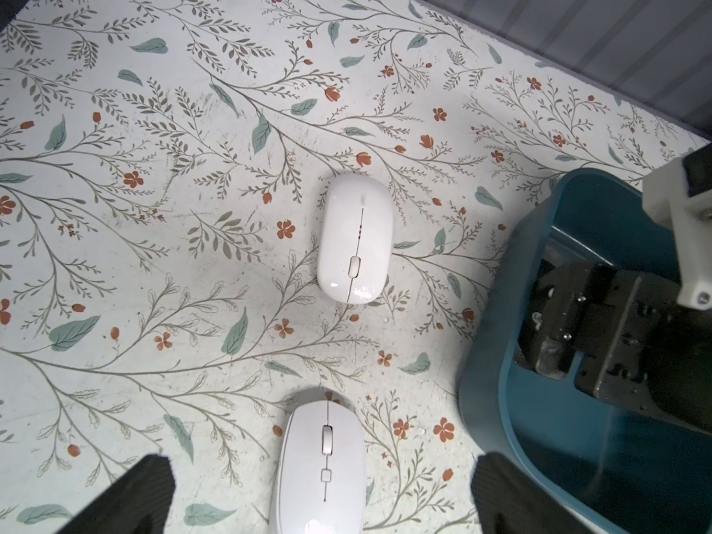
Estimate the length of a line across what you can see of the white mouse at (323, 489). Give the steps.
Actual size: about 5.8 cm
Endpoints: (275, 485), (364, 493)
Apparent size = sqrt((364 - 275)^2 + (493 - 485)^2) = 89 px
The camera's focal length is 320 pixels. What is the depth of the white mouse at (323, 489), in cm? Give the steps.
Depth = focal length * actual size / apparent size = 320 * 5.8 / 89 = 20.9 cm
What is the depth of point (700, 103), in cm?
41.8
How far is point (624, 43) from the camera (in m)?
0.39
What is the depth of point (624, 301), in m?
0.17
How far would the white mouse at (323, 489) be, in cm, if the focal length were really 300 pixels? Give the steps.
Depth = focal length * actual size / apparent size = 300 * 5.8 / 89 = 19.6 cm
